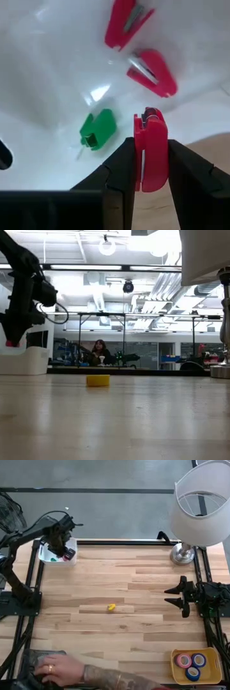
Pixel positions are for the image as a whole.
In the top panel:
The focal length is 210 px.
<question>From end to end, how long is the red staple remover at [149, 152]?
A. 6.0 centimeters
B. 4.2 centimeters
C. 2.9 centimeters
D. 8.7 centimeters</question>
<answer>B</answer>
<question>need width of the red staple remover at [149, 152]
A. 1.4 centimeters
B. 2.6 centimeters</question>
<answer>A</answer>
